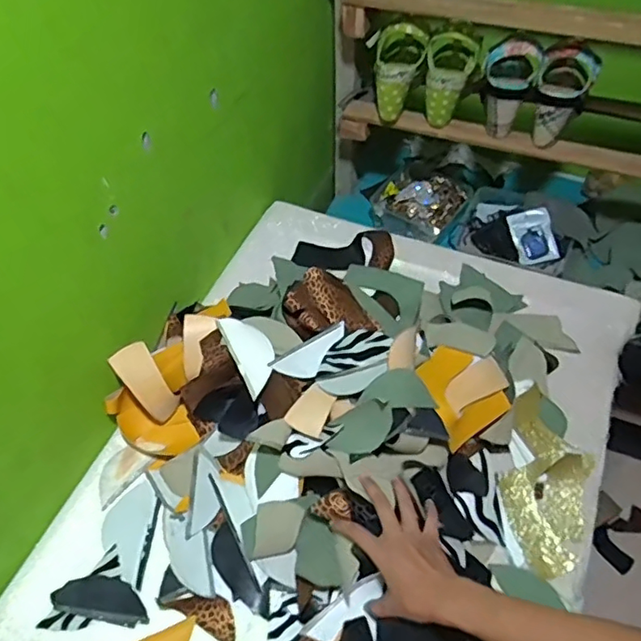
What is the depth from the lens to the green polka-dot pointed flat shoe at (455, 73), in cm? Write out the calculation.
Opposite edges: (470, 36), (427, 122)
True size parallel to the image plane ≈ 15.6 cm
Size in the image = sqrt((470 - 427)^2 + (122 - 36)^2) = 96 px
Focal length ≈ 560 px
Depth = focal length * true size / size in the image = 560 * 15.6 / 96 = 91.0 cm
